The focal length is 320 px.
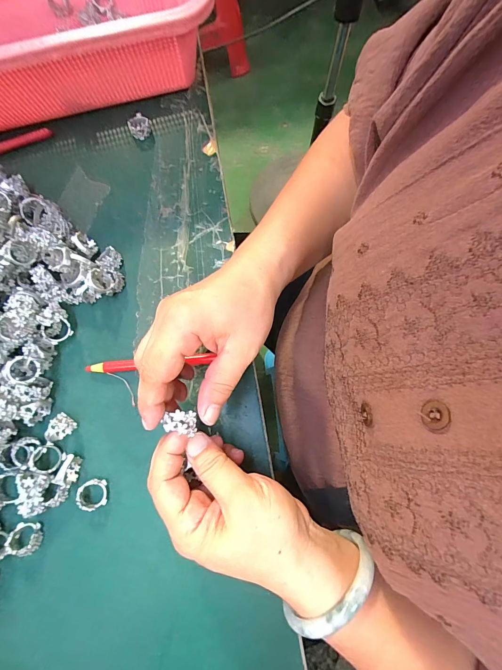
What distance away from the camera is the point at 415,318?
15.5cm

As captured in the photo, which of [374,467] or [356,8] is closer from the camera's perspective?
[374,467]

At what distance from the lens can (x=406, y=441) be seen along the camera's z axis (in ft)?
0.49

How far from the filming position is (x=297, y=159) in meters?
1.12

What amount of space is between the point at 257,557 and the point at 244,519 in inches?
0.86

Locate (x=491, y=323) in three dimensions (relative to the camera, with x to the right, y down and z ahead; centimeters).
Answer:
(10.2, -0.5, 13.5)

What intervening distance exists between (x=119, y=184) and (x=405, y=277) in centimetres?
29.1

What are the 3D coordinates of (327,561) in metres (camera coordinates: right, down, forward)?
(0.045, 0.134, 0.189)

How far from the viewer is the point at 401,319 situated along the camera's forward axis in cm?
16.0

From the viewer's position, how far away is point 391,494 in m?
0.16

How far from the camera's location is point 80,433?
0.888ft

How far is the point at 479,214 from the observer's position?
135 mm

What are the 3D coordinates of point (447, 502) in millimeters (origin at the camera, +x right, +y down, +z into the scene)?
(83, 71, 135)

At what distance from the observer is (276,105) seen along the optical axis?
125.7cm

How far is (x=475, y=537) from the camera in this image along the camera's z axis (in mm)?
127

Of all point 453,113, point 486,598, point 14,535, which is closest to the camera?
point 486,598

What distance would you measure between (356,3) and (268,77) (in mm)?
824

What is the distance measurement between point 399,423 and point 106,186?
333 millimetres

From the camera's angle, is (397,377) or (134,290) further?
(134,290)

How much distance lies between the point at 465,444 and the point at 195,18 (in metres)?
0.35

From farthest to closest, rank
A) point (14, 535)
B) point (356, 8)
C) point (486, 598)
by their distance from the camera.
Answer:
1. point (356, 8)
2. point (14, 535)
3. point (486, 598)

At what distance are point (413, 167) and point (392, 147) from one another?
29mm

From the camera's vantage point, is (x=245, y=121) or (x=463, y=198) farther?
(x=245, y=121)
